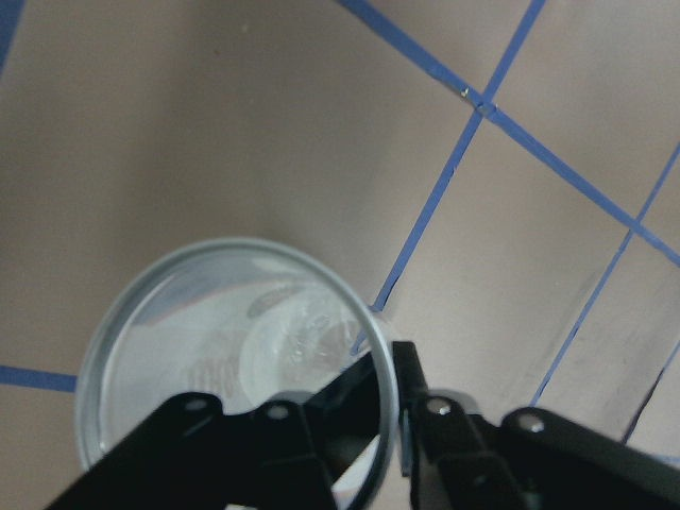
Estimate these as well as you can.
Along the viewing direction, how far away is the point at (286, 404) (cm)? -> about 11.4 cm
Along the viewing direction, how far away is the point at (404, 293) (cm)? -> about 35.2 cm
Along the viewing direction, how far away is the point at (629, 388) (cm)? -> about 55.8 cm
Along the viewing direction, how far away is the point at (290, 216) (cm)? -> about 29.0 cm
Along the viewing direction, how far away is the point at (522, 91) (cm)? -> about 34.6 cm
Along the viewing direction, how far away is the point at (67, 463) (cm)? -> about 27.2 cm
